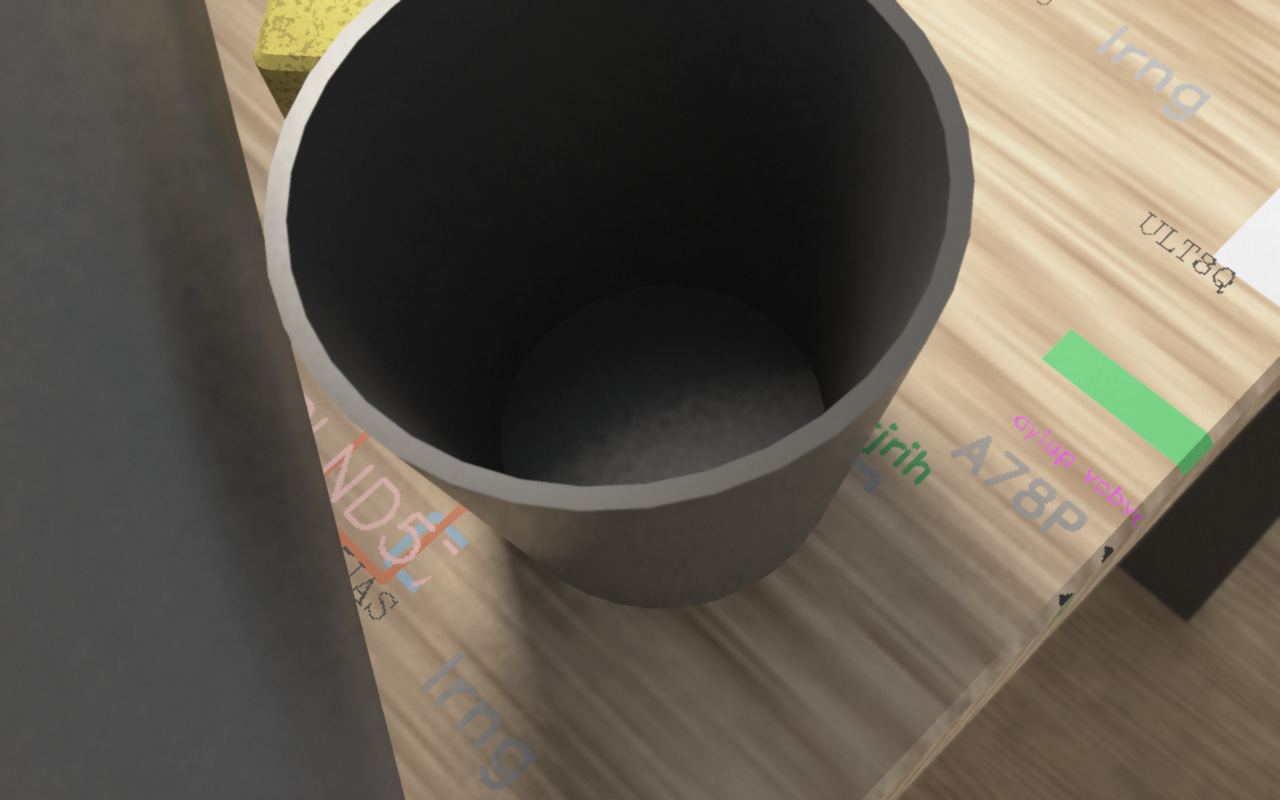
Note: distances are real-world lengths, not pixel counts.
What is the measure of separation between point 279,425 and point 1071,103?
16.3 cm

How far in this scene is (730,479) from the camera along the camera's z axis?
173mm

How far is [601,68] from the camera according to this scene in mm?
233

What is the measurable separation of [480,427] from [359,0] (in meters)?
0.084

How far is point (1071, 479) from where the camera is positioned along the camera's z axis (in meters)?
0.259

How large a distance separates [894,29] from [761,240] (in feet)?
0.214

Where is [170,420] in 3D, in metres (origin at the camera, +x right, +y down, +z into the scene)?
(-0.057, 0.002, 0.180)

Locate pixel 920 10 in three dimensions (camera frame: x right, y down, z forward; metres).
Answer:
(0.057, -0.079, 0.304)

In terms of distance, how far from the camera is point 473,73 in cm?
22.4

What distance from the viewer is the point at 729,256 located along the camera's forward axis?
266 mm

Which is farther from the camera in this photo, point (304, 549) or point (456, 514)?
point (456, 514)

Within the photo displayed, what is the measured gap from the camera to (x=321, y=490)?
265 millimetres

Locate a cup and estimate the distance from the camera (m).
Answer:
(623, 263), 0.272 m

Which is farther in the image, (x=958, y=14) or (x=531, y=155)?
(x=958, y=14)

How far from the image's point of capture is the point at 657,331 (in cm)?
27.4

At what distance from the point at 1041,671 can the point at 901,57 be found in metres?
0.928

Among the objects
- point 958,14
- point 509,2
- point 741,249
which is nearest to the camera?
point 509,2

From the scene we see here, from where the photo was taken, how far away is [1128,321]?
0.888 ft
